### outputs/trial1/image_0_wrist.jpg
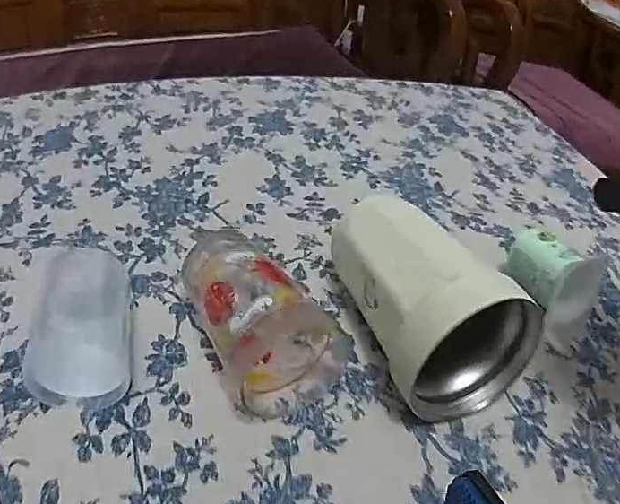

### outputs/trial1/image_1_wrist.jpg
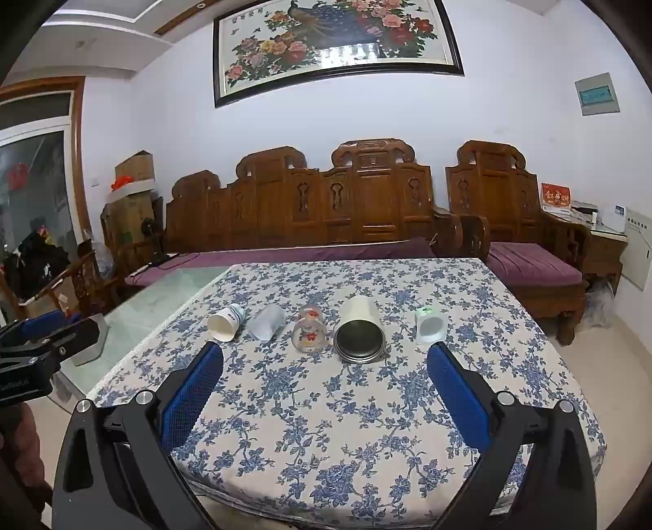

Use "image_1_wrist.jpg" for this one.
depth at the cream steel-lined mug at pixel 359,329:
45.4 centimeters
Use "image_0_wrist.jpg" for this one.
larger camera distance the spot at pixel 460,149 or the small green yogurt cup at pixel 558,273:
the spot at pixel 460,149
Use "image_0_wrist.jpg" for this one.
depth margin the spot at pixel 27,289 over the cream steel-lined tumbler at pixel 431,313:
7.2 centimeters
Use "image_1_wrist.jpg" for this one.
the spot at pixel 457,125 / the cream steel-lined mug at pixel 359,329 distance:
154.3 centimeters
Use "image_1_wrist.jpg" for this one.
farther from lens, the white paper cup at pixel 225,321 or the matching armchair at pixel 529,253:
the matching armchair
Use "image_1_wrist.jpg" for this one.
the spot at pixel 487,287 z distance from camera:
61.4 centimeters
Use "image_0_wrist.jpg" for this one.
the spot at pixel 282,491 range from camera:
26.1 centimeters
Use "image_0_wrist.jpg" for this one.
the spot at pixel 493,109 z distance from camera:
75.7 centimeters
